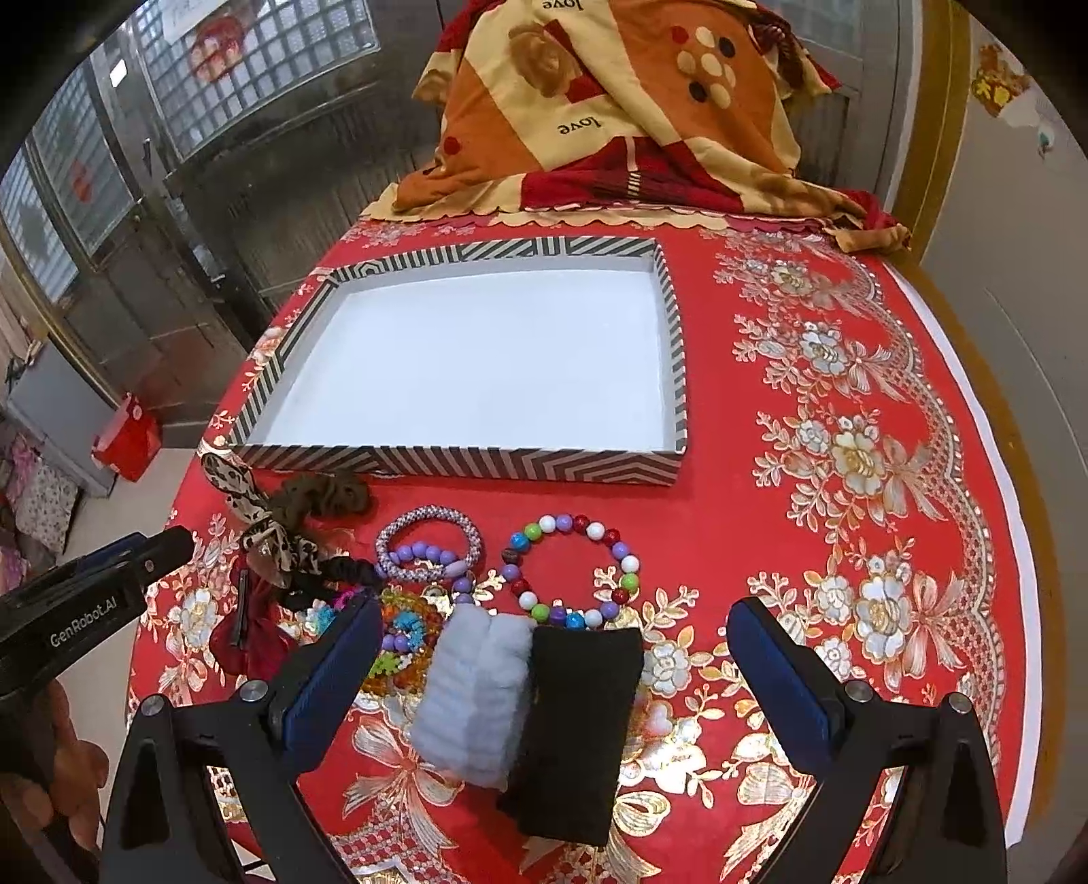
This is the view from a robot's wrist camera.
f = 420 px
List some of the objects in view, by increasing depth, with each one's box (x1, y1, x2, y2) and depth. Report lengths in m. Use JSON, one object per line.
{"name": "leopard print scrunchie", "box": [201, 453, 321, 575], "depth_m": 0.188}
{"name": "colorful beaded bracelet", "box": [362, 588, 443, 696], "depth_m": 0.201}
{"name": "braided grey bracelet", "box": [375, 505, 482, 583], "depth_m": 0.216}
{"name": "white striped box", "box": [228, 236, 687, 486], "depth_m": 0.218}
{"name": "dark brown scrunchie", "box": [269, 473, 371, 534], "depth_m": 0.234}

